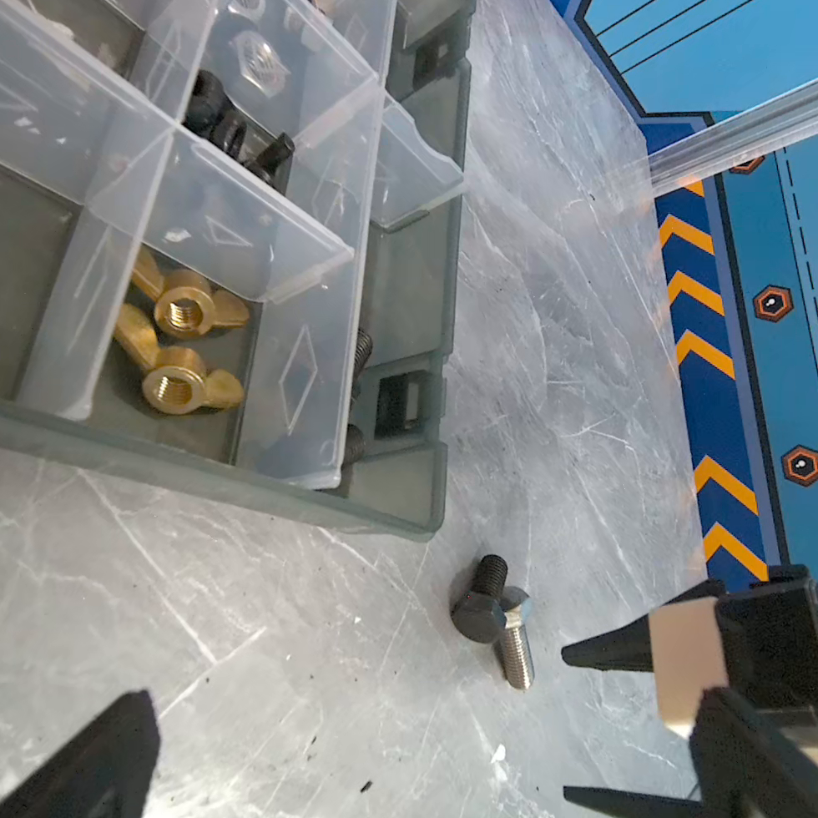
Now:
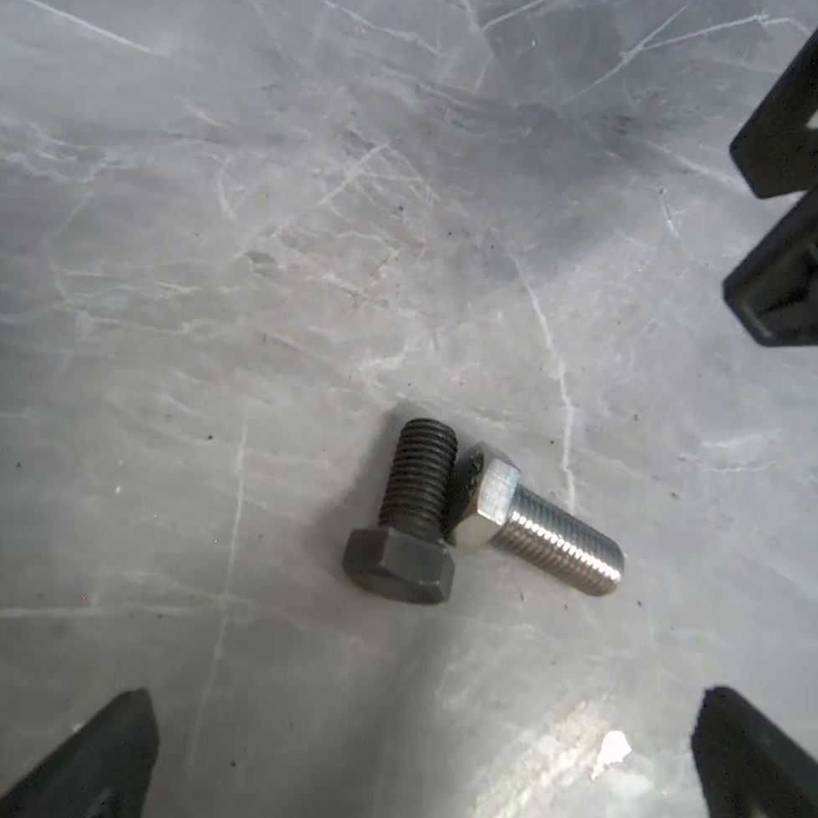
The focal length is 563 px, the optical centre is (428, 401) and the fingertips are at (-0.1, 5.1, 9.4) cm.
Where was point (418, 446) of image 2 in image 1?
[492, 564]
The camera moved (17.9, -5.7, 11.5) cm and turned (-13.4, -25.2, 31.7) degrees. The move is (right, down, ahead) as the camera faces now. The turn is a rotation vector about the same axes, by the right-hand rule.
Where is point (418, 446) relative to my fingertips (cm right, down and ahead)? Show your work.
In image 1: (492, 564)
Lens distortion: small
Corrected for the turn = (492, 564) rotated by (13.4, 25.2, -31.7) degrees = (812, 308)
Disparity in x = 812 - 418 = 394 px
Pixels from centre = 812 - 428 = 384 px
Depth = (focal length * move right - pixels from centre * move ahead) / disparity = (563 * 17.9 - 384 * 11.5) / 394 = (10077.7 - 4416) / 394 = 5661.7 / 394 = 14.4 cm
Right of the camera = (x - centre x) * depth / focal length = (418 - 428) * 14.4 / 563 = -0.3 cm
Down from the camera = (y - centre y) * depth / focal length = (446 - 401) * 14.4 / 563 = 1.2 cm
From the fingertips = (right, down, depth) - fingertips = (-0.3, 1.2, 14.4) - (-0.1, 5.1, 9.4) = (-0.2, -3.9, 5.0) cm
Is that point where the fingertips would close? no
